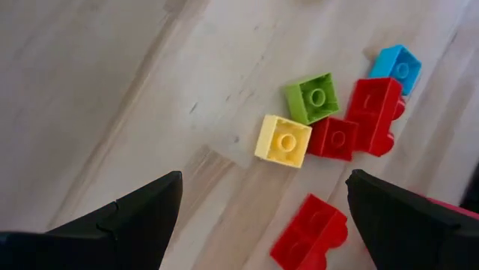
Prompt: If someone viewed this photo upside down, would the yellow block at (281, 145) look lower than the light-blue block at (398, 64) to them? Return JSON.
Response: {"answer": "no"}

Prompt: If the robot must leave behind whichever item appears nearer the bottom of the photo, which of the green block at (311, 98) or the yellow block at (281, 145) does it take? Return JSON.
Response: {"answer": "the green block"}

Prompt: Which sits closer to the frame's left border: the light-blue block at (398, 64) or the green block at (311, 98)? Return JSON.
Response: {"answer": "the green block"}

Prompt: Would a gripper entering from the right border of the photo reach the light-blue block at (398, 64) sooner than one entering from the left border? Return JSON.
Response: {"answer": "yes"}

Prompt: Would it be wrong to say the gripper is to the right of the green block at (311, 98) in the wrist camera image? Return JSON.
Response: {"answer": "yes"}

